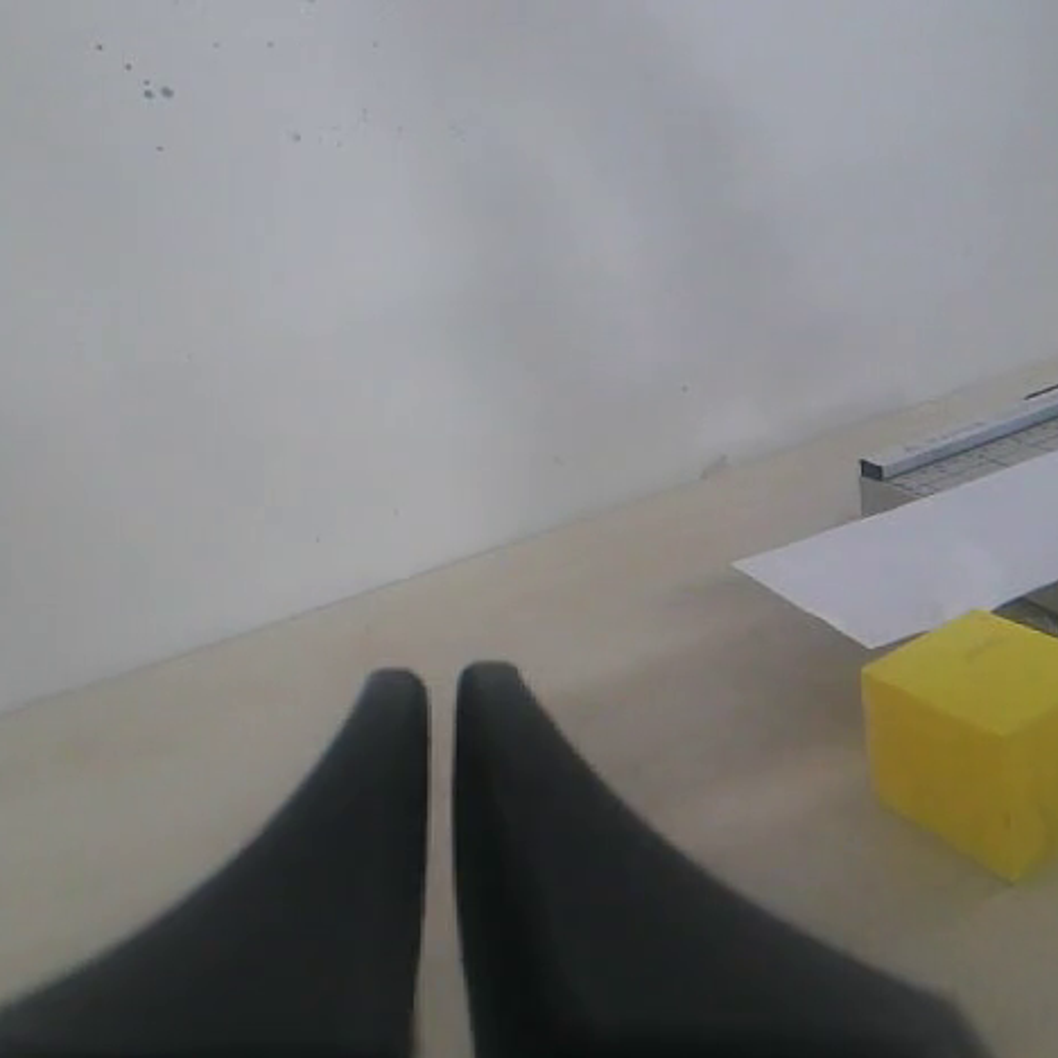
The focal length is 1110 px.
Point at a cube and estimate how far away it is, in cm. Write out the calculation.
Location: (993, 733)
Edges: (993, 615), (1001, 877)
Span in pixels = sqrt((1001 - 993)^2 + (877 - 615)^2) = 262 px
True span: about 9.2 cm
Distance from the camera = focal length * true span / span in pixels = 1110 * 9.2 / 262 = 39.0 cm
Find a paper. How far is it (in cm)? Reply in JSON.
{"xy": [989, 532], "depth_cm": 51.4}
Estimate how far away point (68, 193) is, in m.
0.590
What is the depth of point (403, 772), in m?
0.091
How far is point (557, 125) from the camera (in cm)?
65.6
